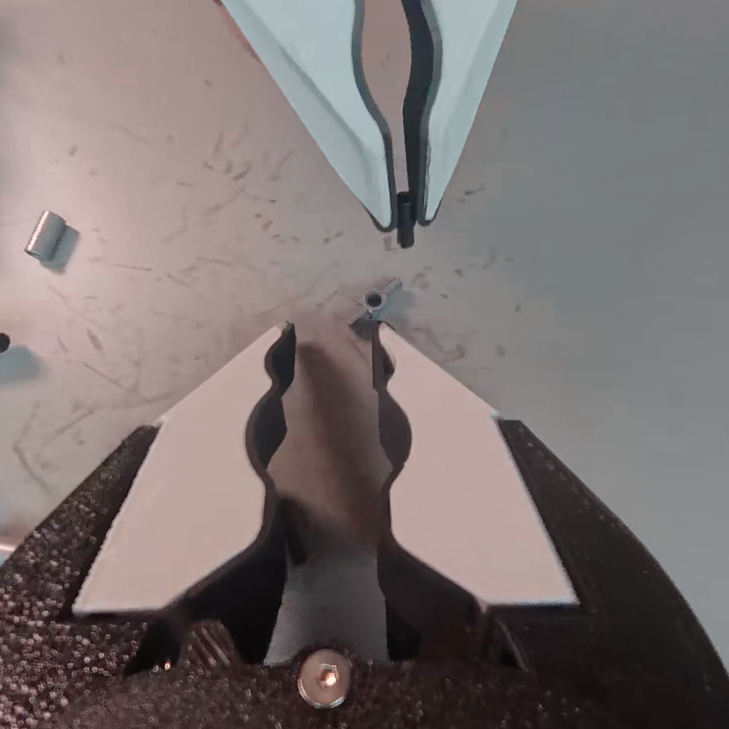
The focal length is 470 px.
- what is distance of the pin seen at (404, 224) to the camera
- approximately 127 millimetres
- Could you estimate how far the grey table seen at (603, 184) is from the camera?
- approximately 176 millimetres
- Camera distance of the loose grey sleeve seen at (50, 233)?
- approximately 160 millimetres
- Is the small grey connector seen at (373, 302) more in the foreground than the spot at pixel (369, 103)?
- no
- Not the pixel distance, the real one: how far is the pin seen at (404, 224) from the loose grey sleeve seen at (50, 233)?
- approximately 126 millimetres
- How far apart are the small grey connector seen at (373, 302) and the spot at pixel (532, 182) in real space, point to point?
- approximately 75 millimetres
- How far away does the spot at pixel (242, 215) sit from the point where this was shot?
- approximately 170 millimetres
